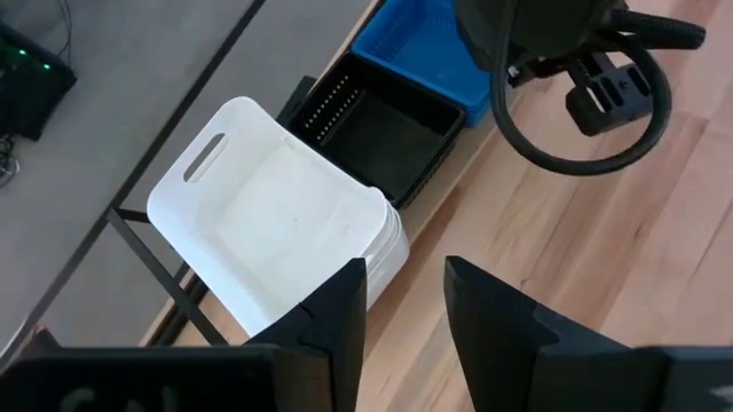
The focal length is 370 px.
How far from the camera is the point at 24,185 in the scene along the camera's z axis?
2043mm

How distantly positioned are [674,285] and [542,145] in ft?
0.604

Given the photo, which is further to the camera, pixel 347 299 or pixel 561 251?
pixel 561 251

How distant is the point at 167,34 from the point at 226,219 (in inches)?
85.92

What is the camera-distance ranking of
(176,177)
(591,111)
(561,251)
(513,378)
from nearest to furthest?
1. (513,378)
2. (591,111)
3. (176,177)
4. (561,251)

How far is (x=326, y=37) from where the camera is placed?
170.2cm

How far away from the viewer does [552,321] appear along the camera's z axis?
0.219ft

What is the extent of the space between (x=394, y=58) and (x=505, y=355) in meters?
0.439

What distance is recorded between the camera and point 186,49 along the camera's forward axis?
1980mm

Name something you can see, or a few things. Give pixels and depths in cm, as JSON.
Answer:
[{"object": "white baskets", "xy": [275, 218], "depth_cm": 37.6}]

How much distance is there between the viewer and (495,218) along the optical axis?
0.407 m

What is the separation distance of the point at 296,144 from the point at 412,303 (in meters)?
0.209

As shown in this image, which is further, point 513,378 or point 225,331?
point 225,331

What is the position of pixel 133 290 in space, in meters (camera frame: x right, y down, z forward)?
(-1.031, 0.351, 1.601)

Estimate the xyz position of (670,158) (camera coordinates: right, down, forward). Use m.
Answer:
(0.307, -0.052, 0.374)

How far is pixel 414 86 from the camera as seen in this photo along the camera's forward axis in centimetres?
37.7

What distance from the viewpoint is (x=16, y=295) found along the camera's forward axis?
181.0 centimetres

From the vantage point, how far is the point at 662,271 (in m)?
0.346
